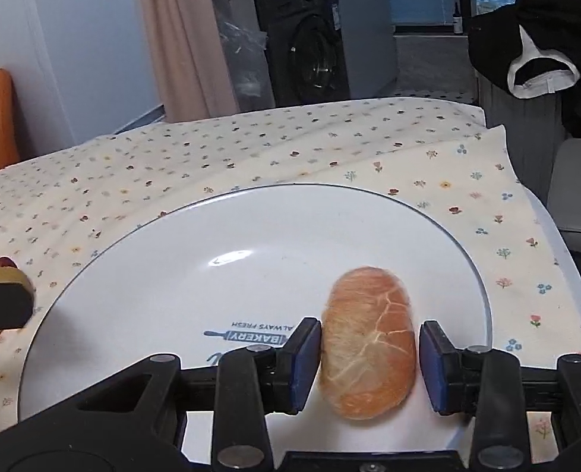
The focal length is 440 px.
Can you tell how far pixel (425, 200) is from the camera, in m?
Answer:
0.281
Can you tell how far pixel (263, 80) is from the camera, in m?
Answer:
1.558
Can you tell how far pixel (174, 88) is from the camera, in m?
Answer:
1.252
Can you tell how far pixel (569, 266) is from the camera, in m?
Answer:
0.198
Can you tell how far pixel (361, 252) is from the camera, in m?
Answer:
0.220
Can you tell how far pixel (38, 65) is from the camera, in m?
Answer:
0.938
